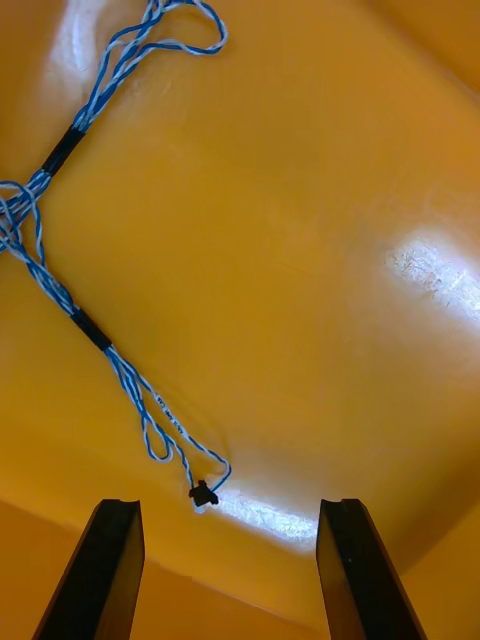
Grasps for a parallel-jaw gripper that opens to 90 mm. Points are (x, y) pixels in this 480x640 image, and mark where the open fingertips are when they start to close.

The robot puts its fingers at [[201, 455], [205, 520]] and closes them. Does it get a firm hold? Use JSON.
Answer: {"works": false, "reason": "slips"}

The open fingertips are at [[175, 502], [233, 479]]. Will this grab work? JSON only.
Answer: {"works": true}

